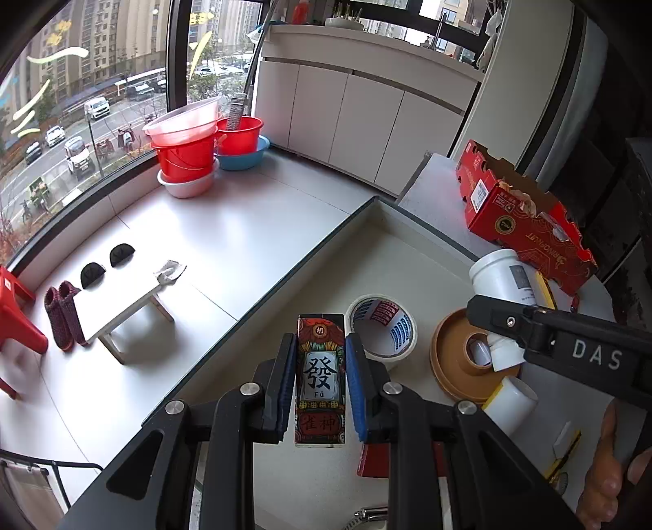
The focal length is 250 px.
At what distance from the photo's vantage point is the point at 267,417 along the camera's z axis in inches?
2.65

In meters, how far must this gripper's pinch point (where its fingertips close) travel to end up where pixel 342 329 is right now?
0.02

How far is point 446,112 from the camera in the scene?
0.81 meters

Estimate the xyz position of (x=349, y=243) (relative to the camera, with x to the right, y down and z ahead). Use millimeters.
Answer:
(29, -35, 246)

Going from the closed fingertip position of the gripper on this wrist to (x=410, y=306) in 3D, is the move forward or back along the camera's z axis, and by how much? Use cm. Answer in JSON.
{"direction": "forward", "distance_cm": 8.2}

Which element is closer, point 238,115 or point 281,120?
point 238,115

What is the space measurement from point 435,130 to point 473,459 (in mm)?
1200

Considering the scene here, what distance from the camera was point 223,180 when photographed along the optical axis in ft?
3.91

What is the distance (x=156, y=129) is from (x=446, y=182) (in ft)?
3.45

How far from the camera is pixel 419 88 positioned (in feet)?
2.61

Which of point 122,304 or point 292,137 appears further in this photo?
point 292,137

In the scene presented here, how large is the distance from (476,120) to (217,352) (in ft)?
3.50

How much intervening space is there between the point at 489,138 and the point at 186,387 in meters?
1.10

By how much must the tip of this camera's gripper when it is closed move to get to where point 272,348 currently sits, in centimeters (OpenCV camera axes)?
(-3.3, 1.4, 3.8)

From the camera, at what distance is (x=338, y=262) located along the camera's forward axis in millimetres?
229

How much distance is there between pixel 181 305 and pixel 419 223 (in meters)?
0.76

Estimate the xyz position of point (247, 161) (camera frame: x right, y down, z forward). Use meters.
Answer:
(-0.400, -0.644, 1.233)

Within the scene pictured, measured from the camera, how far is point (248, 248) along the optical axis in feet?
3.09

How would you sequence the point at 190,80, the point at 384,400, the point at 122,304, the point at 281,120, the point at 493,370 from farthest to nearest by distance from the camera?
the point at 281,120 > the point at 190,80 > the point at 122,304 > the point at 493,370 > the point at 384,400

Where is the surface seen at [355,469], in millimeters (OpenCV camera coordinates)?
(23, 122, 125)

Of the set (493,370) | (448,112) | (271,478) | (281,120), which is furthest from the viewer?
(281,120)

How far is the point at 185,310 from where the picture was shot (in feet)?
2.40

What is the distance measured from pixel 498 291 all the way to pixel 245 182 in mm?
1295

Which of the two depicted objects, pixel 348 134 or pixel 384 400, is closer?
pixel 384 400

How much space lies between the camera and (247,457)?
5.1cm

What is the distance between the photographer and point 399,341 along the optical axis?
0.17 m

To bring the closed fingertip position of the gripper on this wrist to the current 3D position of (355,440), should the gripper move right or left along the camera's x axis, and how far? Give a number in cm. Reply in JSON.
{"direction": "right", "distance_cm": 2.4}
